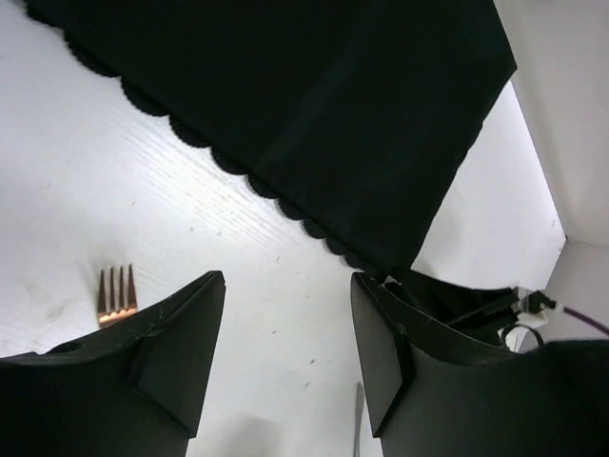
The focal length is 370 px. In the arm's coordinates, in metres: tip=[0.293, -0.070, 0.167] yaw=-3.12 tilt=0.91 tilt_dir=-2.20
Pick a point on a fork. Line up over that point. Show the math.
Fork: at (112, 311)
Spot straight below the gripper: (165, 219)
Gap right in the image ≈ -0.042 m
Gap up in the image ≈ -0.061 m
Image right, in the arm's axes = (cos(yaw), sin(yaw)) = (cos(-3.12), sin(-3.12)) = (-1.000, -0.022)
Image up, in the arm's axes = (-sin(yaw), cos(yaw)) = (0.022, -1.000)
Move = gap right * image right + gap up * image up = -0.042 * (-1.000, -0.022) + (-0.061) * (0.022, -1.000) = (0.041, 0.062) m
New position = tip + move = (0.293, -0.070) + (0.041, 0.062) = (0.334, -0.008) m
Length of the move = sqrt(0.041^2 + 0.062^2) = 0.074 m
Lined up to begin with (within 0.02 m)? 0.074 >= 0.02, so no
